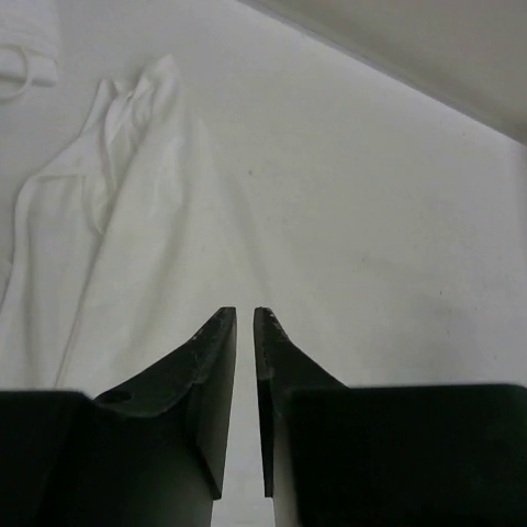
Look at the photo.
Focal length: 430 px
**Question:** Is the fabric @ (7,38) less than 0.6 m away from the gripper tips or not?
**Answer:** yes

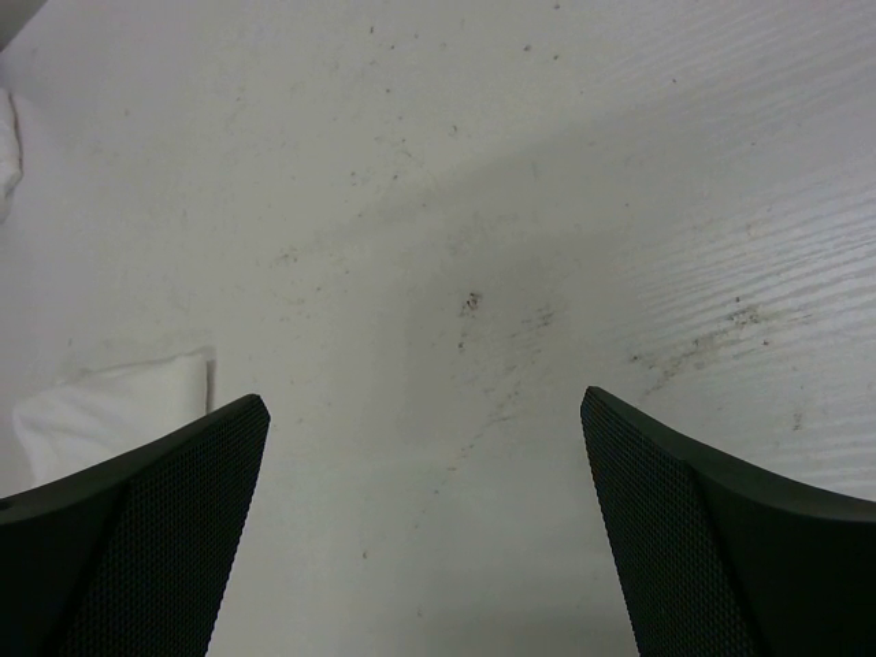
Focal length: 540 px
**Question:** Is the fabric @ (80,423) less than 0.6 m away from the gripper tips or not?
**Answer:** yes

